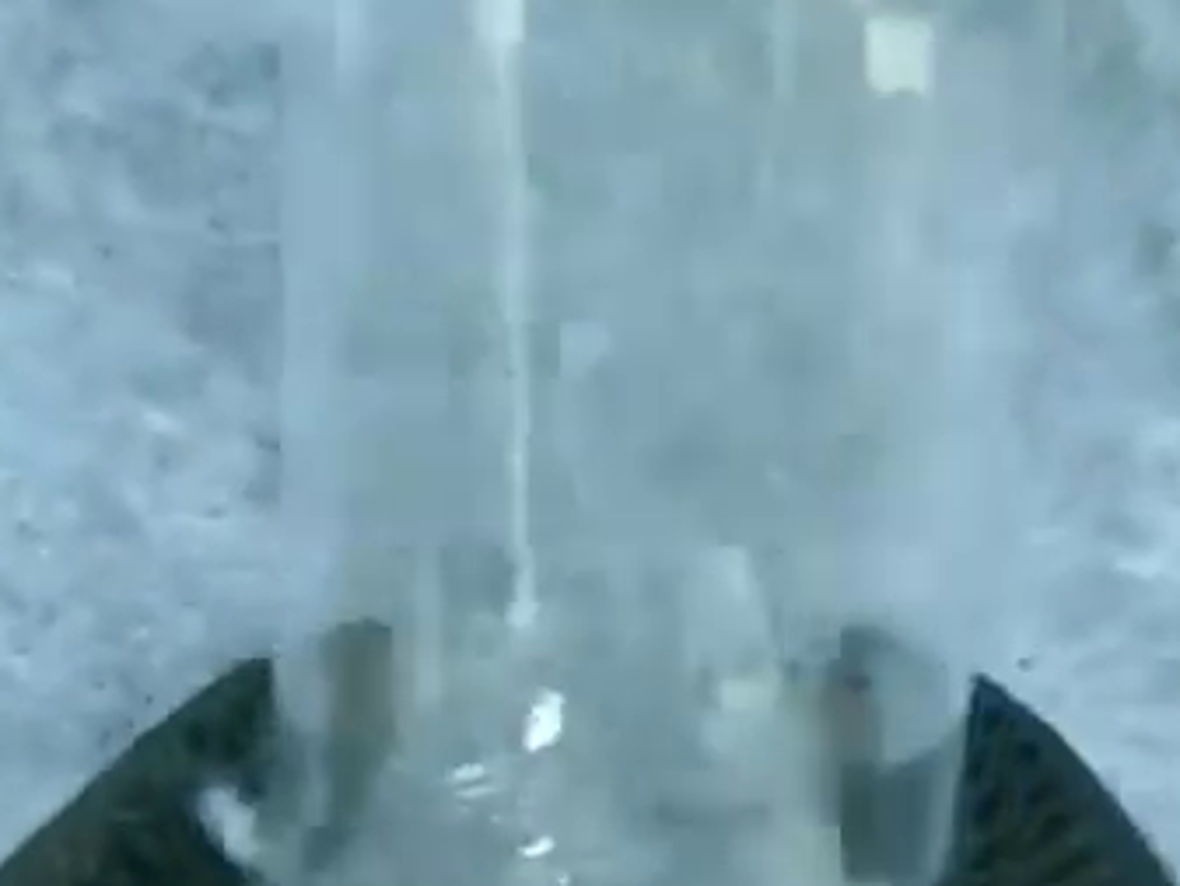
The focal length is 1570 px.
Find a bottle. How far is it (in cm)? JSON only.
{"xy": [649, 176], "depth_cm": 9.7}
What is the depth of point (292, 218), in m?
0.11
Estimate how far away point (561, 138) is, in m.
0.10
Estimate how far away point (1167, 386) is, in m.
0.11
